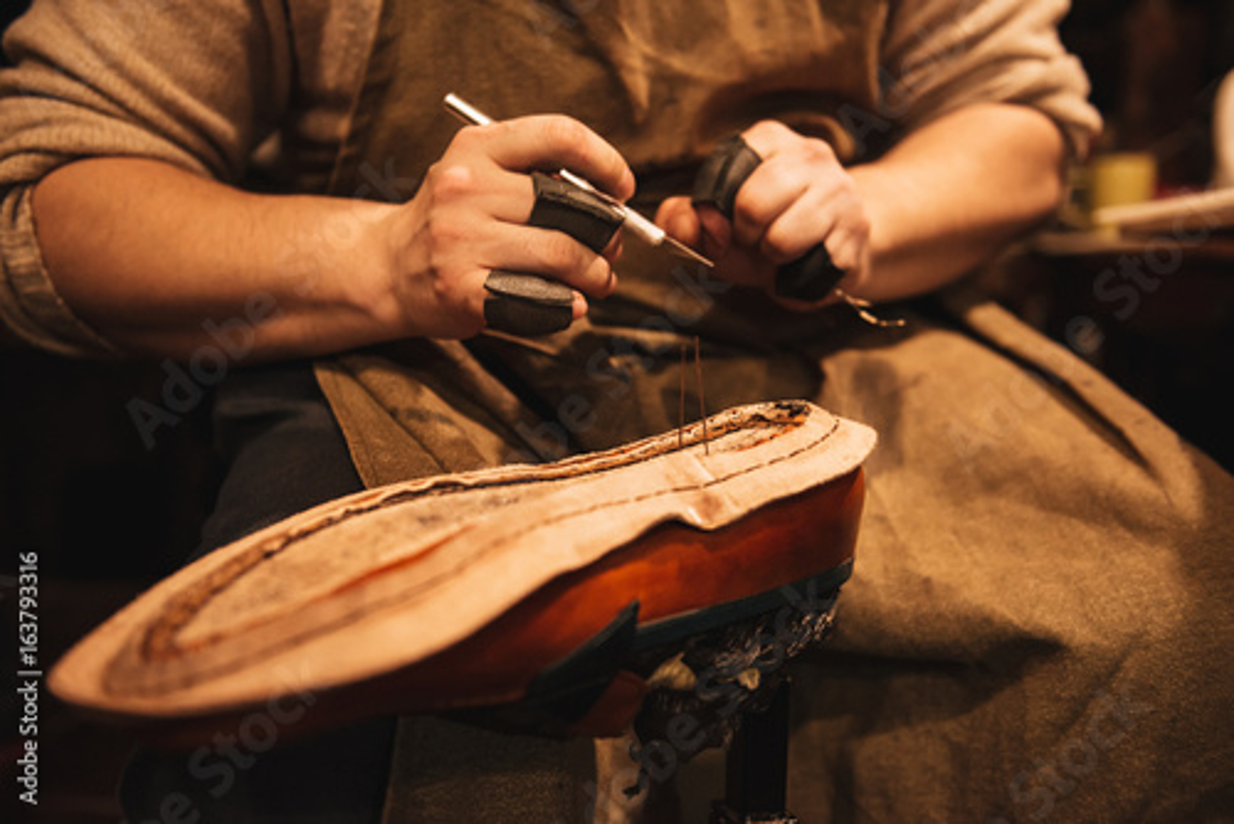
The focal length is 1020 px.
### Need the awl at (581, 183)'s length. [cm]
I'd say 13.5 cm.

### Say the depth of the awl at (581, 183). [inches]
About 17.3 in from the camera.

